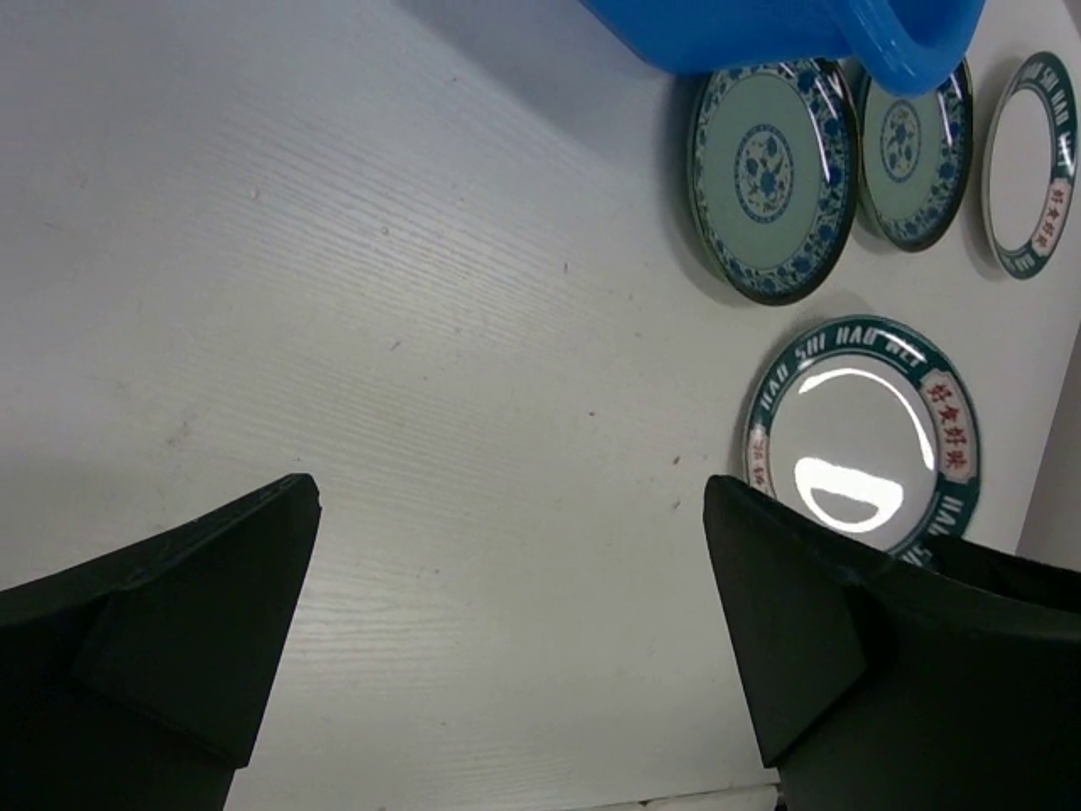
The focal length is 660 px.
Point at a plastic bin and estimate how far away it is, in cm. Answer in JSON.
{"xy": [909, 43], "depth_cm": 22.2}
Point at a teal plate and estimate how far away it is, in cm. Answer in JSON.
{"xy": [918, 139], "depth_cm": 46.0}
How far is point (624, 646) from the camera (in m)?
0.363
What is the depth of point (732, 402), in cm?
38.6
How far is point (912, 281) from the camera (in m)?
0.487
